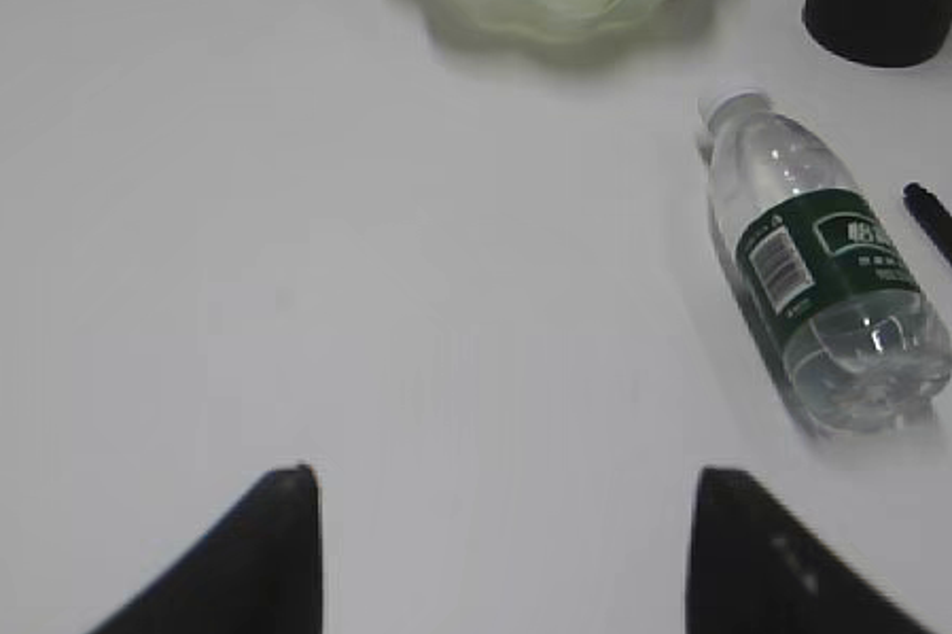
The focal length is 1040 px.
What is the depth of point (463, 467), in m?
0.397
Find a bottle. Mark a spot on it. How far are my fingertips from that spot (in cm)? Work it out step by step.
Where the fingertips would meet: pixel (503, 572), depth ≈ 12.0 cm
Bottle: pixel (864, 344), depth ≈ 38.3 cm
Ahead = object depth - fingertip depth = 38.3 - 12.0 = 26.3 cm
Right of the fingertips ≈ 13.8 cm
Down from the fingertips ≈ -0.6 cm
Straight-line distance = √(ahead² + right² + down²) = √(26.3² + 13.8² + (-0.6)²) = 29.7 cm
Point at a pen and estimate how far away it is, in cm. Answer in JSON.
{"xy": [948, 236], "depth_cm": 47.5}
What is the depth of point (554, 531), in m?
0.380
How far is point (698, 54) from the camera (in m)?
0.572
